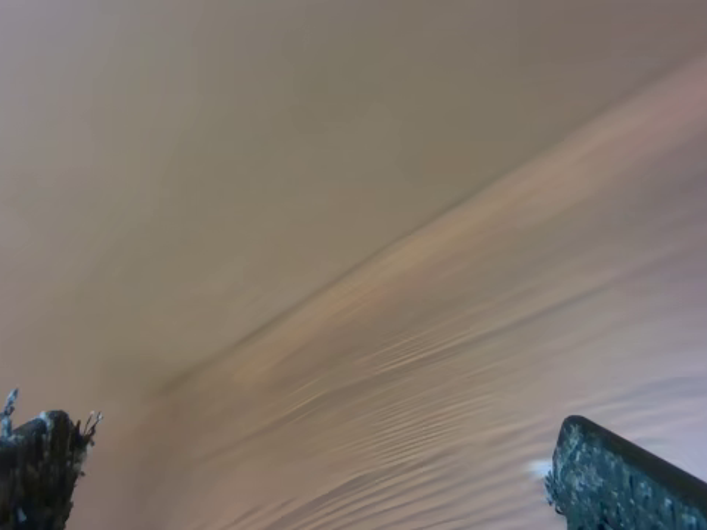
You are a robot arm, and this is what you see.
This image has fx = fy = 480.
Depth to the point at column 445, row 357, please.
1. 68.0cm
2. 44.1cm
2
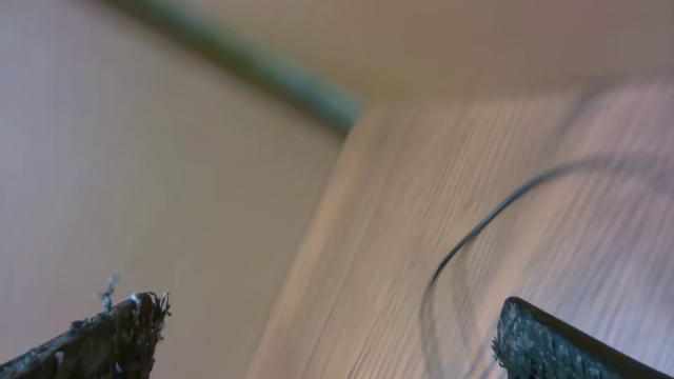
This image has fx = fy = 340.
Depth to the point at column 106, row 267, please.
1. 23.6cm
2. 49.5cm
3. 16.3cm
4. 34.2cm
2
